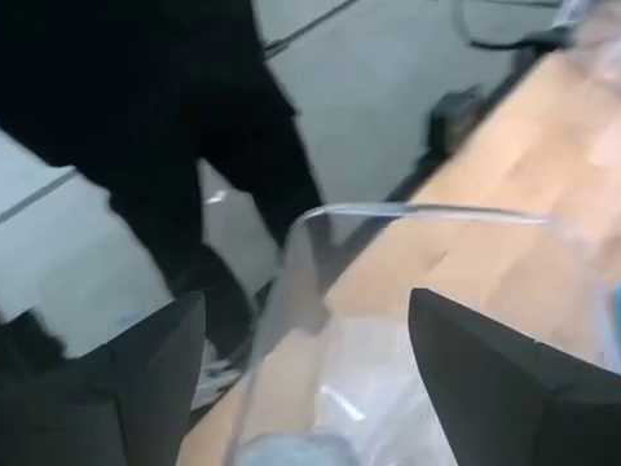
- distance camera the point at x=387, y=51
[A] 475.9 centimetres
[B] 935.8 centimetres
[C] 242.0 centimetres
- C
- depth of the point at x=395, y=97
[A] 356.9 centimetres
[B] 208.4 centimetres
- B
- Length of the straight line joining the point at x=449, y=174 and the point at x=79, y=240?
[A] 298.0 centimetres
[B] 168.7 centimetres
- B
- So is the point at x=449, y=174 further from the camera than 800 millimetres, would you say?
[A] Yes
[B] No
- B
